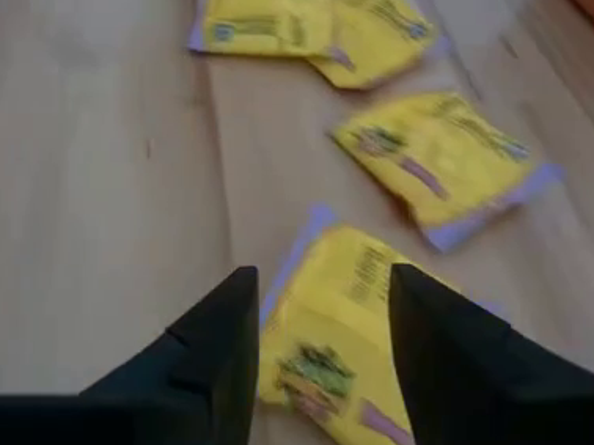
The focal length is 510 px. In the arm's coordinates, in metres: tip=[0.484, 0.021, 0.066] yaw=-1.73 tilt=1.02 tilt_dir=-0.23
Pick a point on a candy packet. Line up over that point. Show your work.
Candy packet: at (327, 373)
Going straight down, the gripper lands at: (274, 377)
Error right in the picture ~ 0.017 m
Error up in the picture ~ 0.002 m
Picture right, in the arm's axes = (cos(yaw), sin(yaw)) = (cos(-1.73), sin(-1.73)) = (-0.159, -0.987)
Picture up, in the arm's axes = (-sin(yaw), cos(yaw)) = (0.987, -0.159)
Move = error right * picture right + error up * picture up = 0.017 * (-0.159, -0.987) + 0.002 * (0.987, -0.159) = (-0.001, -0.017) m
Goal = tip + move = (0.484, 0.021) + (-0.001, -0.017) = (0.483, 0.004) m
Length of the move = sqrt((-0.001)**2 + (-0.017)**2) = 0.017 m
Lined up before the move (within 0.02 m)? 0.017 < 0.02, so yes
